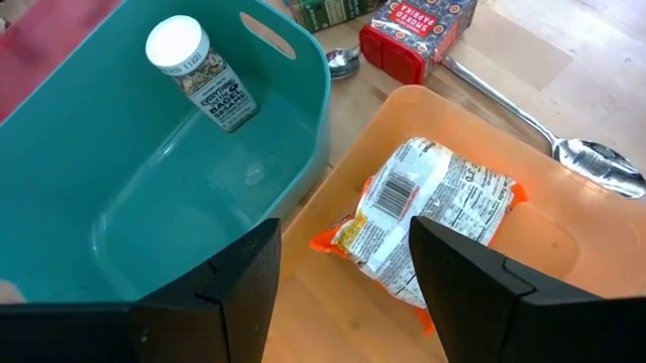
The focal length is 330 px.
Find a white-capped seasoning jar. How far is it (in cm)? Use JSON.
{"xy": [197, 75], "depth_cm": 24.8}
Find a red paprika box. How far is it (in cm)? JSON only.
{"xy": [424, 31], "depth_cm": 27.4}
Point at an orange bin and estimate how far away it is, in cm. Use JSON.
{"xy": [525, 253], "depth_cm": 25.3}
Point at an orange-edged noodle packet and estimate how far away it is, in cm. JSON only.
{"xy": [432, 192], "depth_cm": 23.1}
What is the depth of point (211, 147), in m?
0.330
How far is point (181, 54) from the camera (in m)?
0.232
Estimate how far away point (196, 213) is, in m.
0.314
